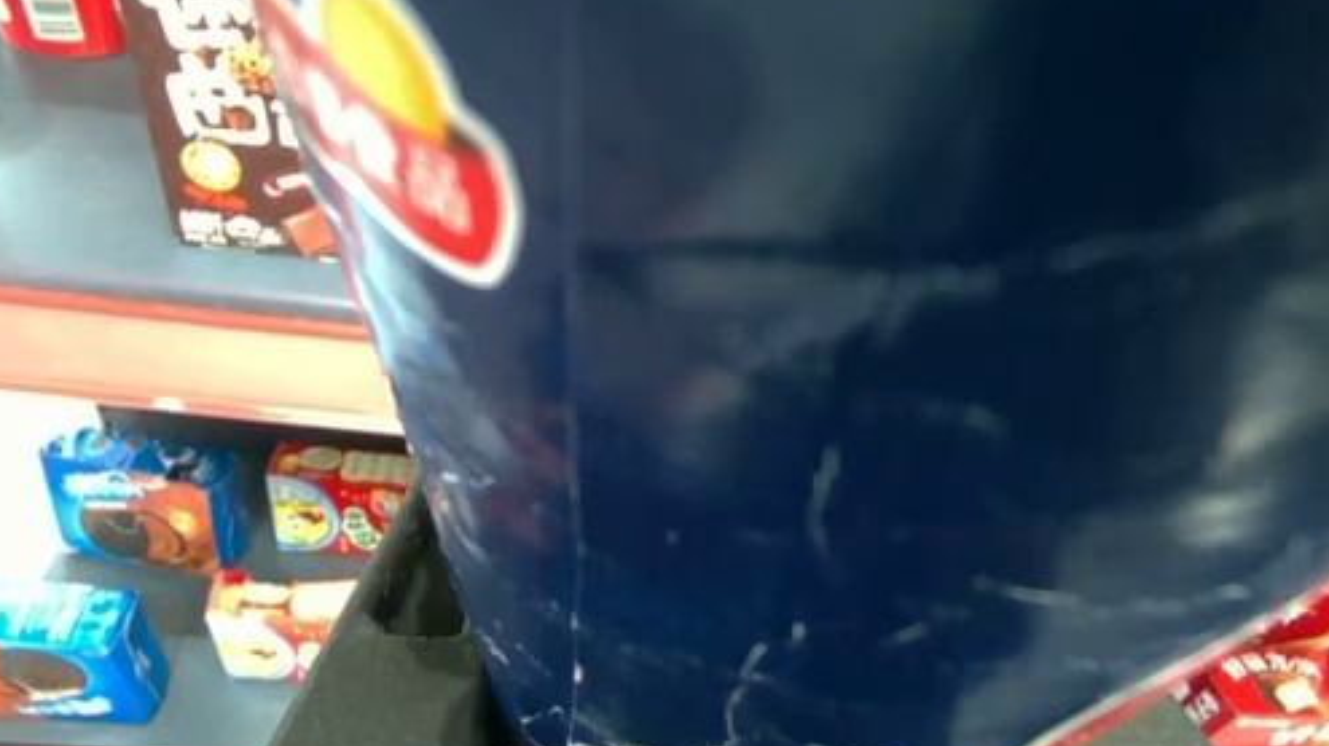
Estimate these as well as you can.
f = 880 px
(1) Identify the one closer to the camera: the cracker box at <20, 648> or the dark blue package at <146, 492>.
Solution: Should be the cracker box.
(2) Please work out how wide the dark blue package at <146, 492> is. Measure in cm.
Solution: That'd be about 9.4 centimeters.
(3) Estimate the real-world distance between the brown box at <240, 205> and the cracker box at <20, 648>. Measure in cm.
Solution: Close to 38.2 centimeters.
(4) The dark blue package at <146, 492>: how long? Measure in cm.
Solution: Estimated 14.1 centimeters.
